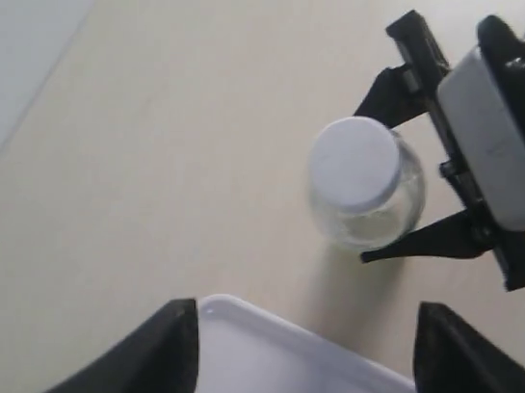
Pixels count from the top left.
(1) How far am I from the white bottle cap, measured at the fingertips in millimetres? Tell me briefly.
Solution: Roughly 92 mm.
